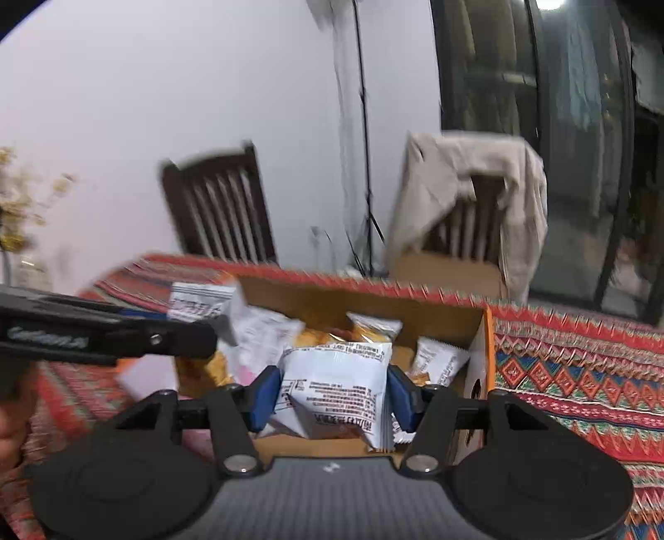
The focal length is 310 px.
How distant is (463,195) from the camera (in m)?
0.916

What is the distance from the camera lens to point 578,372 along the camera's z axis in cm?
27.3

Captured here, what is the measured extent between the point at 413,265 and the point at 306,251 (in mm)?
622

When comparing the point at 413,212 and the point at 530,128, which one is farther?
the point at 530,128

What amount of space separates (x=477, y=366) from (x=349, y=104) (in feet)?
4.892

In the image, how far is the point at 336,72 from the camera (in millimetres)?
1248

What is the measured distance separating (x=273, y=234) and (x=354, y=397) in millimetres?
1179

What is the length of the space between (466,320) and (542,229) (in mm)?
782

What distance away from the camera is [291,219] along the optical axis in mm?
1296

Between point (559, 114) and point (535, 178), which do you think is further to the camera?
point (559, 114)

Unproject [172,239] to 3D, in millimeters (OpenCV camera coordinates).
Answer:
(-462, -174, 790)

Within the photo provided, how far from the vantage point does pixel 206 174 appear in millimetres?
818

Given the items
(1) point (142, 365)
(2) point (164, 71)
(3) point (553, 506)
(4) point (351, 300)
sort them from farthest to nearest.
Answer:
(2) point (164, 71)
(4) point (351, 300)
(1) point (142, 365)
(3) point (553, 506)

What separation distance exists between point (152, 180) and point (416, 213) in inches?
32.39

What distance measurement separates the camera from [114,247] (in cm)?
62.3

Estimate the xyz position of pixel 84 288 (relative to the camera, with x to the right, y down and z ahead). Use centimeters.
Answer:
(-59.4, -2.8, 56.0)

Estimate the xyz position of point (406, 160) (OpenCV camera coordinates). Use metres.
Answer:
(0.253, -0.479, 0.971)

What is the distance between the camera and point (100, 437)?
0.176 ft

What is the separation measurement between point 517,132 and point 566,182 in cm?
51.8

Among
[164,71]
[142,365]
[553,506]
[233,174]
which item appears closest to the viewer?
[553,506]

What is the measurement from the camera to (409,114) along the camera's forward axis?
134.5 cm

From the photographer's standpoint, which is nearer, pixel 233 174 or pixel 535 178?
pixel 535 178

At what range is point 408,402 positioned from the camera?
0.312ft
